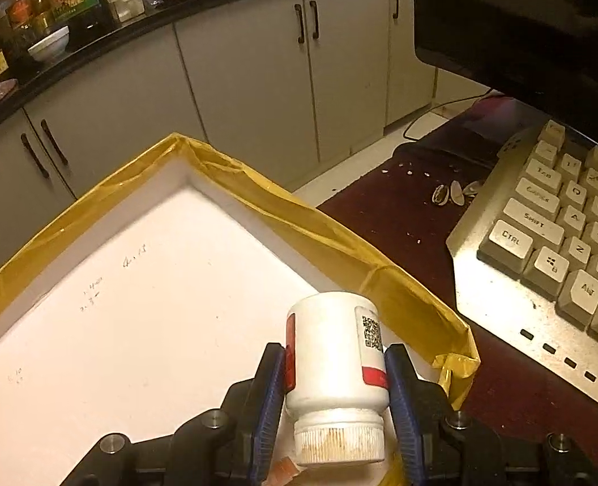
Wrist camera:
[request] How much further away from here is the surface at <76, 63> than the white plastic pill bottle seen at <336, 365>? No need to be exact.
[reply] 46 centimeters
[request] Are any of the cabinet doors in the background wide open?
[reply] No, they are closed.
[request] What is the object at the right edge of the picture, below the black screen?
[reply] It is a computer keyboard with light-coloured keys.
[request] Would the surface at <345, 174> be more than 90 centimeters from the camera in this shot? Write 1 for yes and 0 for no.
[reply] 1
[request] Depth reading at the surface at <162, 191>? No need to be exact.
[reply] 22 centimeters
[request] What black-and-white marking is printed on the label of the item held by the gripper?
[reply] A QR code.
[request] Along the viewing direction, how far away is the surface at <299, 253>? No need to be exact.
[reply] 17 centimeters
